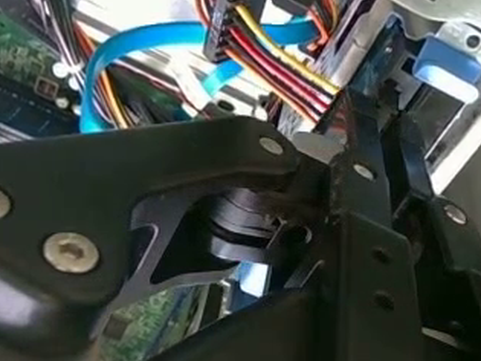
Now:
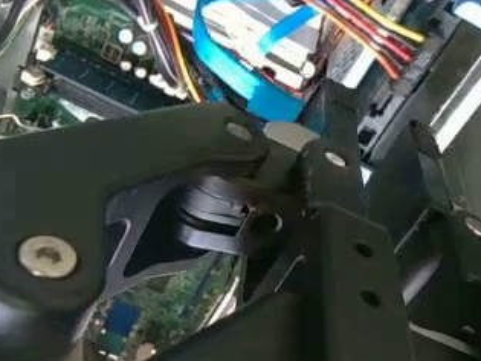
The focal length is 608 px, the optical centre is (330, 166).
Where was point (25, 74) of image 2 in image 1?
out of view
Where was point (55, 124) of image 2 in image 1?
out of view
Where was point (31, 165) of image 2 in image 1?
on the gripper
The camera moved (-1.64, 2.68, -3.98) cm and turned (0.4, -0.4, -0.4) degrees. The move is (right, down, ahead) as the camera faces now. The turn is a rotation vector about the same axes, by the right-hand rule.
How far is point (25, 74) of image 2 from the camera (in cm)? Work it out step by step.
In image 1: out of view, so can't triangulate
Depth ≈ 34.7 cm
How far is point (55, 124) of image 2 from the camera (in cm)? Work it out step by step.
In image 1: out of view, so can't triangulate
Depth ≈ 38.8 cm
